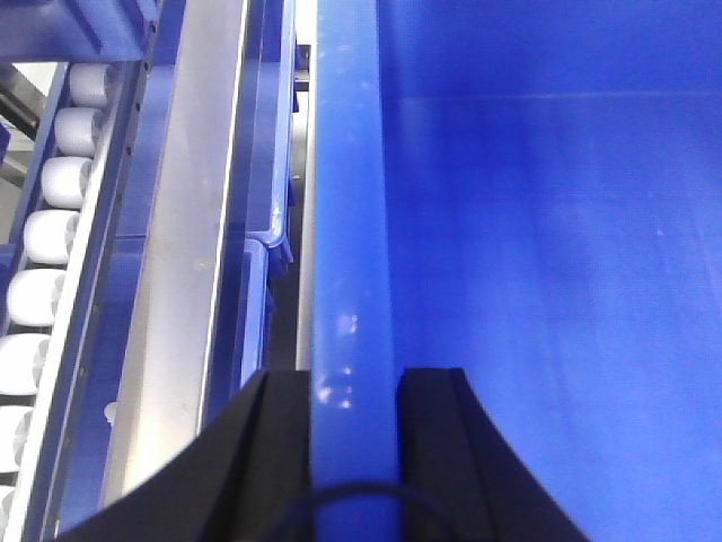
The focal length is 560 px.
What's the depth to pixel (x=455, y=38)? In mm, please.
=> The camera is 267 mm from pixel (x=455, y=38).
Can you tell how far pixel (x=210, y=385) is from the camera? In mm, please.
=> About 245 mm.
Tell me how far into the scene pixel (x=635, y=455) sits, measured from the camera. In mm, please.
=> I'd say 253 mm.
Can you tell how far pixel (x=618, y=461) is from the camera? In mm, please.
=> I'd say 252 mm.
what is distance of pixel (x=613, y=338) to the camera
In mm, please.
=> The depth is 271 mm.
If you stretched a string from pixel (x=613, y=338) straight to pixel (x=455, y=38), how long would it be? In mm, please.
=> About 161 mm, straight-line.
Camera distance of pixel (x=63, y=246)? In mm, please.
=> I'd say 309 mm.
